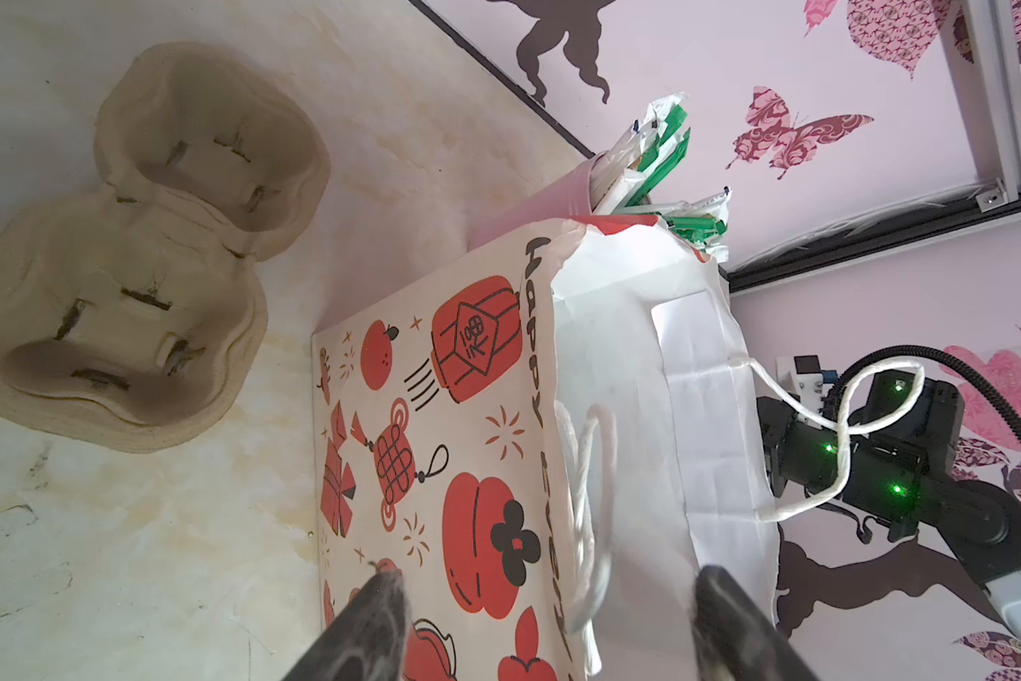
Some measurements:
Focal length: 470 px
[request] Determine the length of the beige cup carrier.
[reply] 21.8 centimeters
